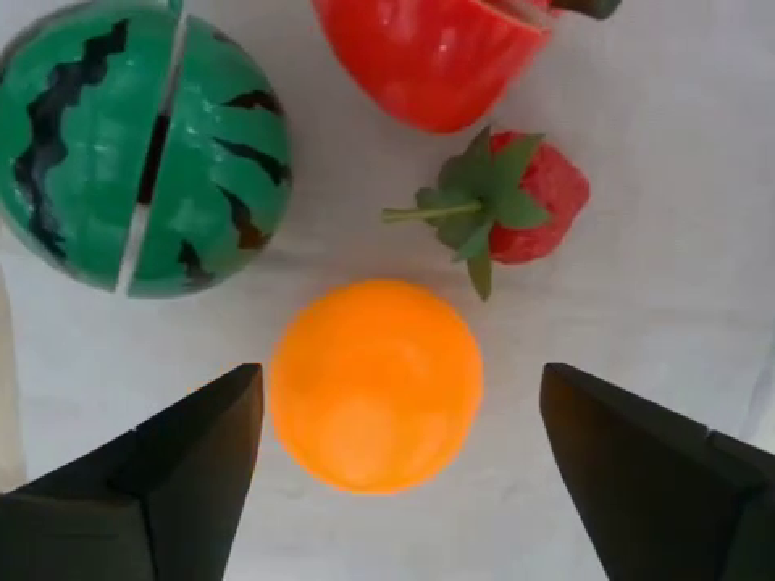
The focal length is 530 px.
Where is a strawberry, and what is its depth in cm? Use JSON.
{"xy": [502, 204], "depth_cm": 11.7}
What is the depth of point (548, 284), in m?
0.150
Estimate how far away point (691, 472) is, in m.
0.066
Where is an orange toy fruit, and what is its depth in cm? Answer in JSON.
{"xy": [377, 363], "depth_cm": 11.8}
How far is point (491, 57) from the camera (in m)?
0.093
